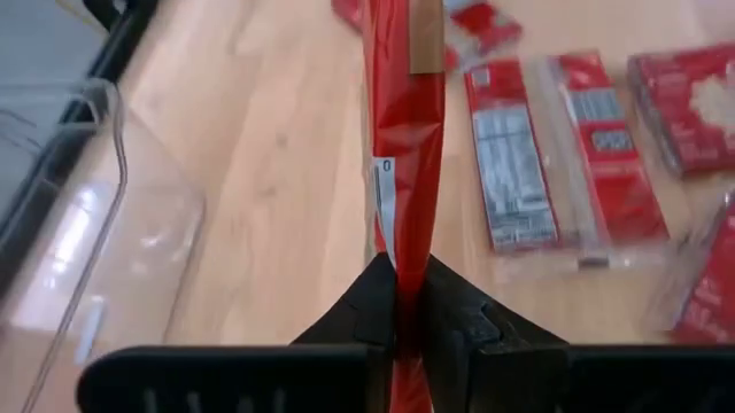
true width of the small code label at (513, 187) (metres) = 0.038
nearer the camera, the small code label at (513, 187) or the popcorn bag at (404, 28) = popcorn bag
